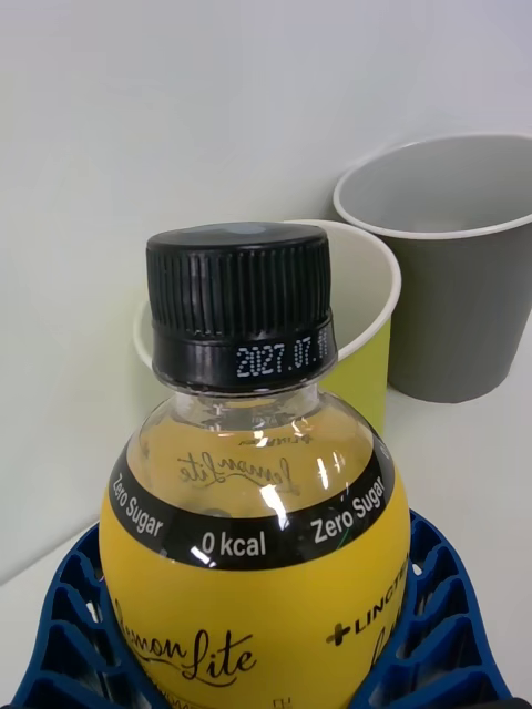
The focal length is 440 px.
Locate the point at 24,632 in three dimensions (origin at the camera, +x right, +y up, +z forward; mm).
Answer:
(-237, -272, 426)

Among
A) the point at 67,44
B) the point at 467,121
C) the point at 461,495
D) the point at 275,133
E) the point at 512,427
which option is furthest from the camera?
the point at 467,121

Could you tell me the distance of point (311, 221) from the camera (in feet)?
1.326

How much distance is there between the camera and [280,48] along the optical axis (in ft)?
1.172

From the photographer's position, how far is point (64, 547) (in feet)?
1.580

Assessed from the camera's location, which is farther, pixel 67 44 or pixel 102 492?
pixel 102 492

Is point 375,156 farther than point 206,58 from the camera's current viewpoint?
Yes

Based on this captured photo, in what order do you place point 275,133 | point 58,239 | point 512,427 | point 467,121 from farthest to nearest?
1. point 467,121
2. point 512,427
3. point 275,133
4. point 58,239

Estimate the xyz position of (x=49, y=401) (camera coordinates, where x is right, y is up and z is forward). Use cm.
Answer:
(-19.4, -4.0, 39.1)

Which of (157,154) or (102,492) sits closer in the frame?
(157,154)

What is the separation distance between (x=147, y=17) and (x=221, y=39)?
0.188ft

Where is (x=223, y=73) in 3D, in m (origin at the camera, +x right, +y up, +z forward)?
(-0.033, 0.225, 0.342)

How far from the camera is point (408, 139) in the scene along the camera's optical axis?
1.559 ft

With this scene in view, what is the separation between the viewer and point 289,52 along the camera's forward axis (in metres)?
0.362

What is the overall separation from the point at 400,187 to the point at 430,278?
169mm

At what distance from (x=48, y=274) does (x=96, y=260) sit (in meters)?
0.039

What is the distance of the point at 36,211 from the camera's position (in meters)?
0.313

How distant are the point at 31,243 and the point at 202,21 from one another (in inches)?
8.17

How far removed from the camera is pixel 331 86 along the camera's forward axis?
39.7cm

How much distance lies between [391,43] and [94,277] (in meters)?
0.352

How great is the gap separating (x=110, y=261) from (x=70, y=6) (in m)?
0.168

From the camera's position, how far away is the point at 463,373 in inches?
18.16

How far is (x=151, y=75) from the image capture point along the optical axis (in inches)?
12.46
